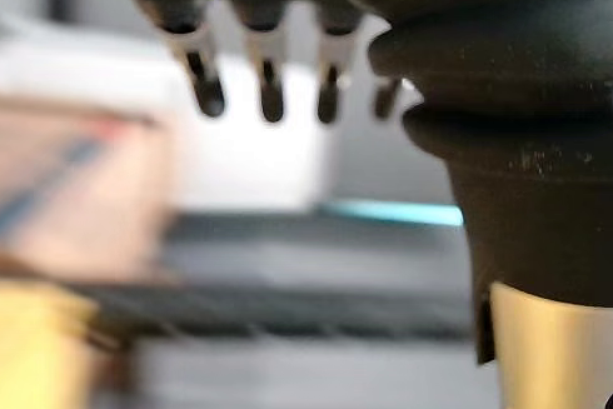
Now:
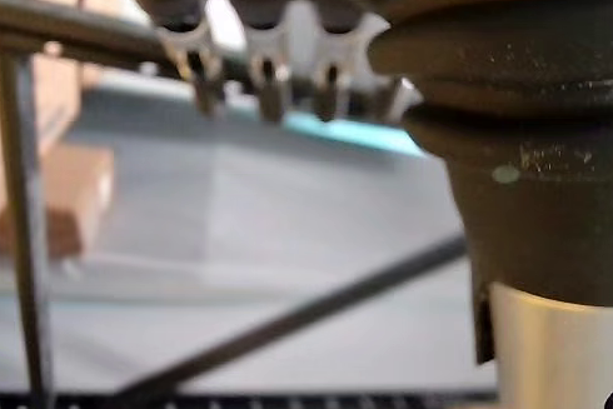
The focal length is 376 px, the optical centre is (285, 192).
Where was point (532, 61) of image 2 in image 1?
on the gripper
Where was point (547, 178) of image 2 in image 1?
on the gripper
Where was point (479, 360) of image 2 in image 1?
on the gripper
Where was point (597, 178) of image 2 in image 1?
on the gripper
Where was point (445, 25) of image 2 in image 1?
on the gripper
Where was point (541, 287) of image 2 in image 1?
on the gripper
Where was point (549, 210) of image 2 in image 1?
on the gripper
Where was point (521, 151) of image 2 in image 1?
on the gripper
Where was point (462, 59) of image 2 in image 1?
on the gripper
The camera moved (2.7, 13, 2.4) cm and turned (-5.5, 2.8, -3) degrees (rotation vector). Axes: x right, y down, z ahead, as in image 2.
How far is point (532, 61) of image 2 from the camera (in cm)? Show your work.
In image 1: it moves with the camera, so can't triangulate
Depth ≈ 4.9 cm
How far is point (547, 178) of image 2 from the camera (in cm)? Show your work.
In image 1: it moves with the camera, so can't triangulate
Depth ≈ 5.5 cm
